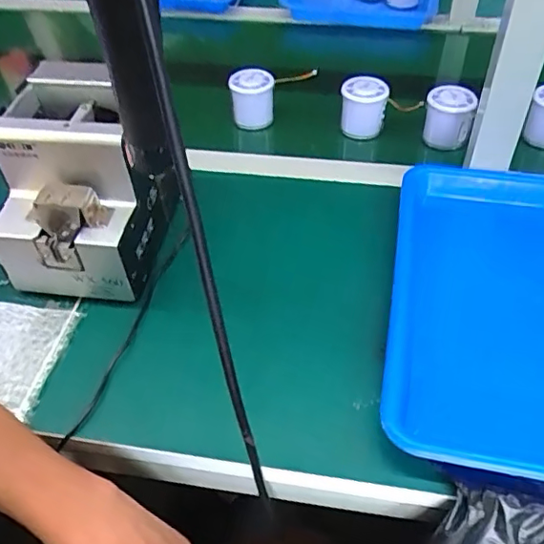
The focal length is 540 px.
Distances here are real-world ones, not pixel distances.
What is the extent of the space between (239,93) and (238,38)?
46.1 centimetres

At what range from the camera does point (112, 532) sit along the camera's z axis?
1.157ft

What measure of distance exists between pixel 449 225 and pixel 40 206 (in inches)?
17.29

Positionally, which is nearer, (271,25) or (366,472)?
(366,472)

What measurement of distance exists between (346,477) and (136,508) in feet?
0.494

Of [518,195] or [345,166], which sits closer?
[518,195]

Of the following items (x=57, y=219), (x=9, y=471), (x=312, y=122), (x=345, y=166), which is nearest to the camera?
(x=9, y=471)

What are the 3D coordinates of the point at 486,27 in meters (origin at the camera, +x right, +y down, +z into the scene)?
(0.372, -0.424, 0.941)

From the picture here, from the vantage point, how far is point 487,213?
0.601 meters

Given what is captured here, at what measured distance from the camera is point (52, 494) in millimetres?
352

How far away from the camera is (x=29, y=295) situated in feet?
1.727

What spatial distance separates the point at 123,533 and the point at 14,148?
12.87 inches

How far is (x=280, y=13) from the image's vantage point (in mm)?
1047

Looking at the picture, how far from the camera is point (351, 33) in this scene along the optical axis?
965 millimetres

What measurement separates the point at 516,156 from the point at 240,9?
2.117 ft

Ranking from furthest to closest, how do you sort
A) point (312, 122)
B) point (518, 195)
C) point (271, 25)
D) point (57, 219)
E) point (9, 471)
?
point (271, 25)
point (312, 122)
point (518, 195)
point (57, 219)
point (9, 471)

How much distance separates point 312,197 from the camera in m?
0.626

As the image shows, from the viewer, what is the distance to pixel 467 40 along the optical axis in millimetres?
945

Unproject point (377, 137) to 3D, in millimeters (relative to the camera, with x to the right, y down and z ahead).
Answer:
(136, -173, 699)

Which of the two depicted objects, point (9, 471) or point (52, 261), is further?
point (52, 261)

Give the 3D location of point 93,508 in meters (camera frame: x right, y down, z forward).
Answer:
(-0.117, 0.154, 0.353)

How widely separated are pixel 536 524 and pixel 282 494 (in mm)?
182

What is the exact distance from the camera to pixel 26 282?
20.18 inches
